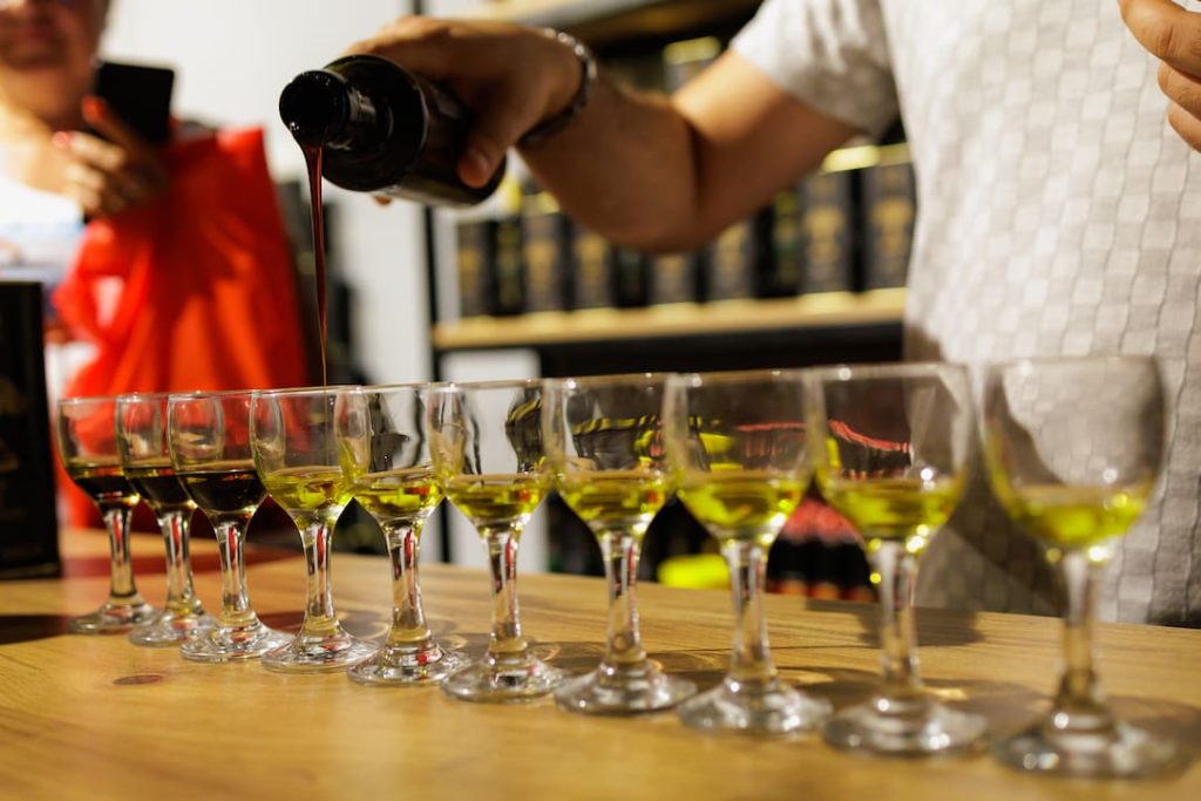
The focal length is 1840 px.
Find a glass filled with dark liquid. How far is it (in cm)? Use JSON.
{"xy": [225, 507], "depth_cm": 79.9}
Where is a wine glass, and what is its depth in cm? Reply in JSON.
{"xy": [1078, 514], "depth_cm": 60.0}
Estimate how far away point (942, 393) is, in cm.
62.3
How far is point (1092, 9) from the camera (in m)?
0.932
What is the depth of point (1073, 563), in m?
0.605
